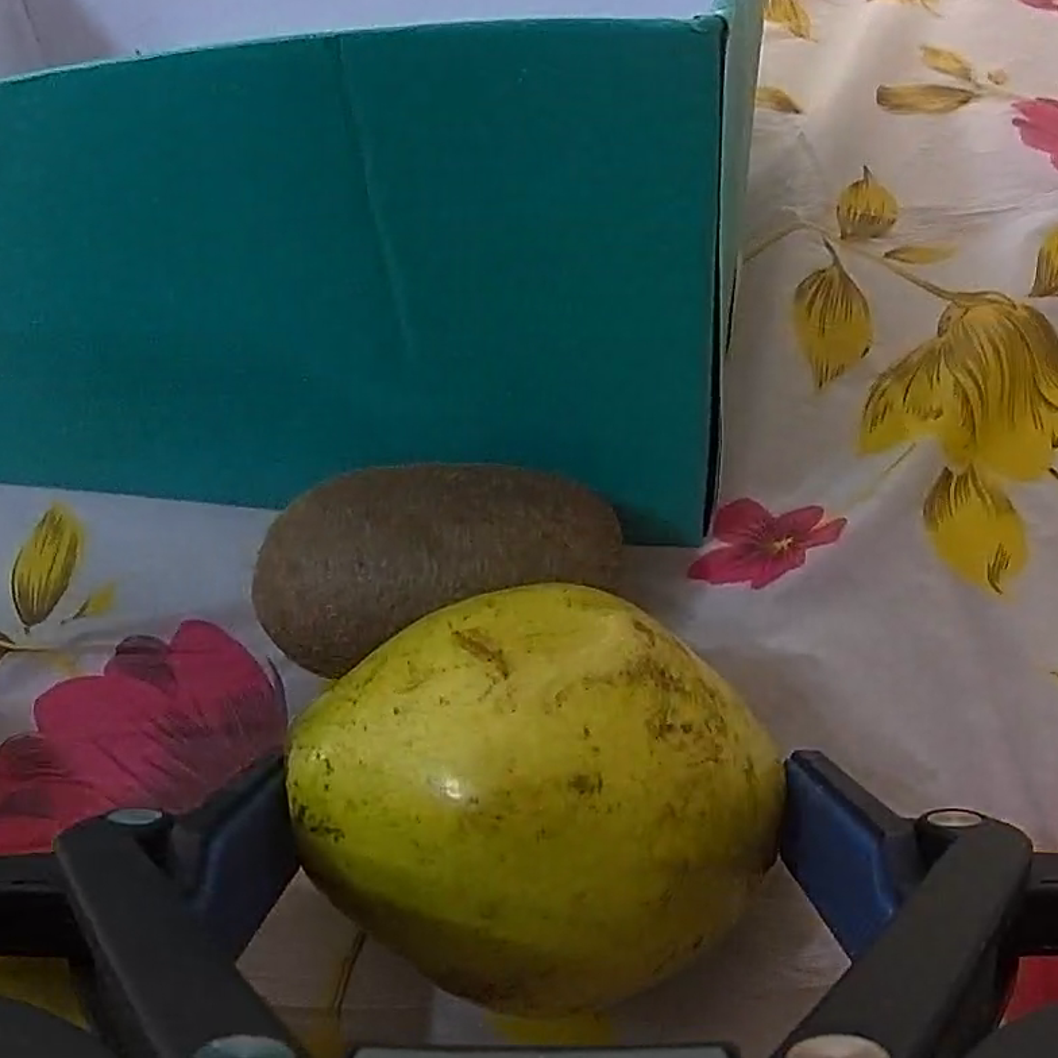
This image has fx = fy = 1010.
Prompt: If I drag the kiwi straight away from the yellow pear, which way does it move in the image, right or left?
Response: Left.

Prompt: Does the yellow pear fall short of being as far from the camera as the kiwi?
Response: Yes.

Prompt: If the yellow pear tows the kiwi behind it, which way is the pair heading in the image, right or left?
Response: Right.

